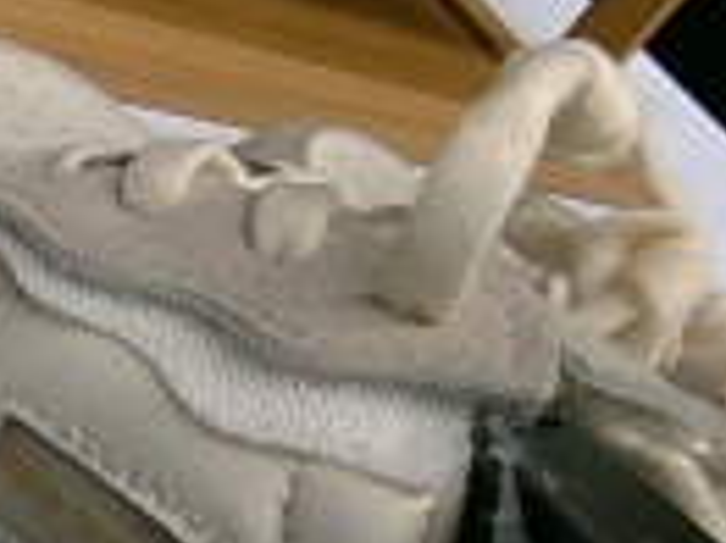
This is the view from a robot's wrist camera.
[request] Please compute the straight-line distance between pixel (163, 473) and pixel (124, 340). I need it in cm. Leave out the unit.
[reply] 1.2
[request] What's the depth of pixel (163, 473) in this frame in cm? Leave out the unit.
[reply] 8.8
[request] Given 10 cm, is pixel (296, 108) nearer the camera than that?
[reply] no
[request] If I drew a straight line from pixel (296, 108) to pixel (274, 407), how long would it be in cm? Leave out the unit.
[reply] 20.4
